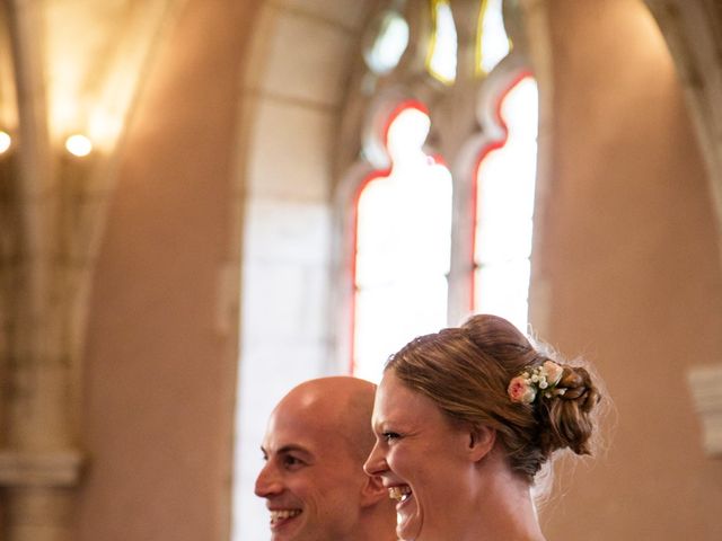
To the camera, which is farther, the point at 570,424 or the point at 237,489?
the point at 237,489

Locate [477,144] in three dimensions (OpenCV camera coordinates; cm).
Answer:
(54, -58, 741)

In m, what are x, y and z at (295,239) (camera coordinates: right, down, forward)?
(-0.33, -0.16, 8.08)

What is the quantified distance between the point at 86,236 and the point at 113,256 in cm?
18

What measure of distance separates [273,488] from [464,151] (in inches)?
157

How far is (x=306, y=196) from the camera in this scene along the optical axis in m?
8.16

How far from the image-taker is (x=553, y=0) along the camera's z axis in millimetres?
6504

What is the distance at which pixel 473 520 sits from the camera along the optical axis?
260 centimetres

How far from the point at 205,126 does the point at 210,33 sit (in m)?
0.50

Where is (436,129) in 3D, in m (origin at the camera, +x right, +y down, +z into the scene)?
(0.36, -0.68, 7.71)

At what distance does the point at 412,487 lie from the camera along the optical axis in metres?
2.63

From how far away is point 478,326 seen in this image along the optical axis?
8.91 ft

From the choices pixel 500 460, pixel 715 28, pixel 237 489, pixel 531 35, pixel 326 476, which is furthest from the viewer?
pixel 237 489

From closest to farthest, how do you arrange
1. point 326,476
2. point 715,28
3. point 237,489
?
1. point 326,476
2. point 715,28
3. point 237,489

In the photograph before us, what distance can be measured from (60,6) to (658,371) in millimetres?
4089

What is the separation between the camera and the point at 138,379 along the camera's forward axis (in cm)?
839

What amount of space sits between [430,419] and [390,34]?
564 cm

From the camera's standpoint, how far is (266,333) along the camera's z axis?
7.94 meters

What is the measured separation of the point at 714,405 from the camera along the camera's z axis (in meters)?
5.32

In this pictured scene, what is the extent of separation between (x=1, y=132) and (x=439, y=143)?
2375 millimetres

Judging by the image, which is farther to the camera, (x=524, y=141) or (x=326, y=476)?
(x=524, y=141)

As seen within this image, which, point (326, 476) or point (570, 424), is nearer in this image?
point (570, 424)

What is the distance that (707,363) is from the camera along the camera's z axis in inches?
214
